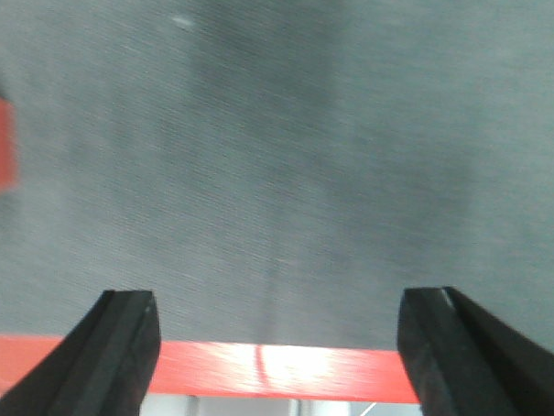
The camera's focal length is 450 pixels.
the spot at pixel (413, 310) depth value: 11.8 cm
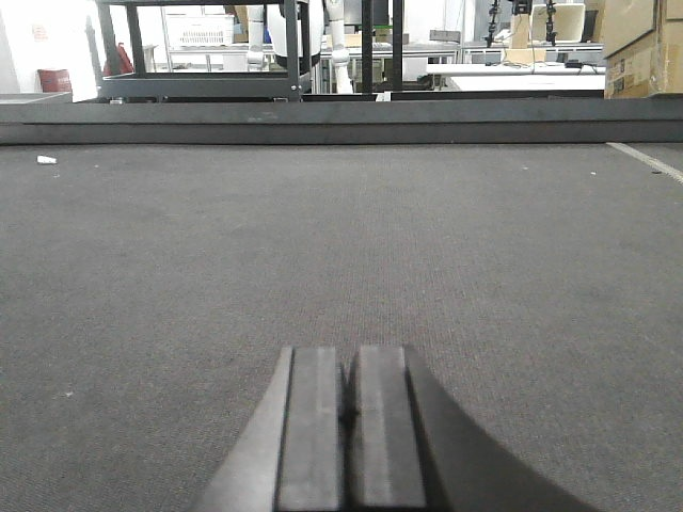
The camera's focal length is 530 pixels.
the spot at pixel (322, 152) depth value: 93.0 cm
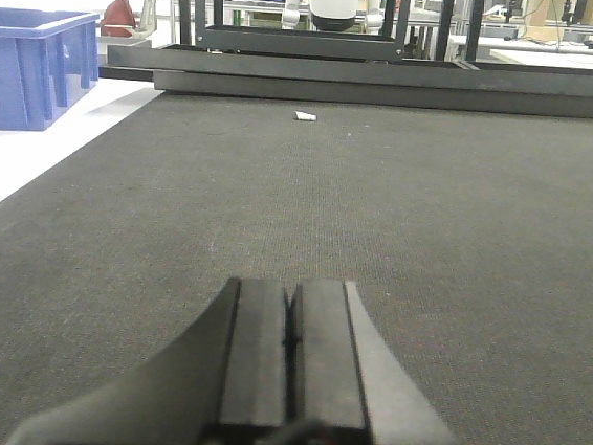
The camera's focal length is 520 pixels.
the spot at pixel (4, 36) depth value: 74.4 cm
